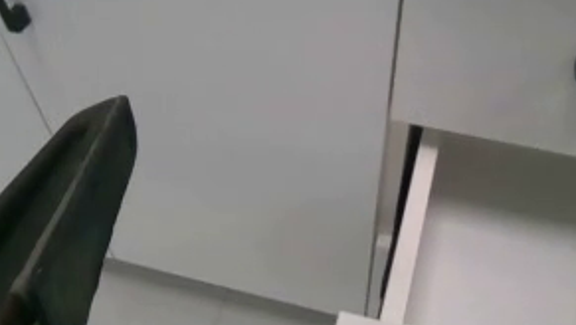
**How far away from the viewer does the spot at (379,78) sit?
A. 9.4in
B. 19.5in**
B

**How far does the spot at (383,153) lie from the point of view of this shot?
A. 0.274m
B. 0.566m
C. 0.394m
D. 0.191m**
B

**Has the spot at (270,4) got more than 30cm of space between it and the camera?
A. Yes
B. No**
A

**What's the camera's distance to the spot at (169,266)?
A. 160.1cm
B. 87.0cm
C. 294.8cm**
B

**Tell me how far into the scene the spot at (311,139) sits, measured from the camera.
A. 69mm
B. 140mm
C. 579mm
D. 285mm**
C

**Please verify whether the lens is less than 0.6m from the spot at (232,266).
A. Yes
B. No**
B

